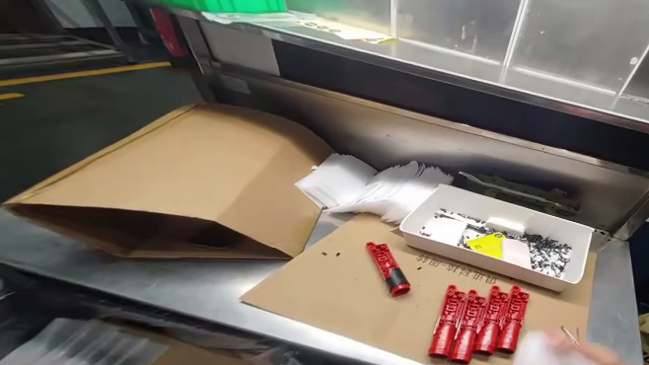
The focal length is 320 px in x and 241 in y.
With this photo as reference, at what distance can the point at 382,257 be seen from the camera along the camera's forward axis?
0.640 metres

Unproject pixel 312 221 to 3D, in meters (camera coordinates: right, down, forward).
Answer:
(-0.024, 0.104, 0.753)

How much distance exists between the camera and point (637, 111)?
473mm

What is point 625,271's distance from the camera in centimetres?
49.5

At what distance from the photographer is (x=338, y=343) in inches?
20.57

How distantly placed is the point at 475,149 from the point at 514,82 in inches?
10.83

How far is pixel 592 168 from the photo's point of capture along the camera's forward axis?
0.679m

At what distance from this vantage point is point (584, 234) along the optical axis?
572 millimetres

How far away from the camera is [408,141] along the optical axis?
82.6 cm

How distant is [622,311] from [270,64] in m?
0.992

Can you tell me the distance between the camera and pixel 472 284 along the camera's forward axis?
0.541 meters

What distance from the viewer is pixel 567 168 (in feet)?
2.250

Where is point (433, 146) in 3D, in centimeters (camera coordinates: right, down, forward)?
(24.3, -12.6, 80.6)

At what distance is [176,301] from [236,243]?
14.2 cm

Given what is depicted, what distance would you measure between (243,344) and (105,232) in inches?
13.31

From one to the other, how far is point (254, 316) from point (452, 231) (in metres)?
0.385

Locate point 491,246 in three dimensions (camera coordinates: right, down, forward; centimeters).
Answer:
(31.2, 16.7, 60.0)
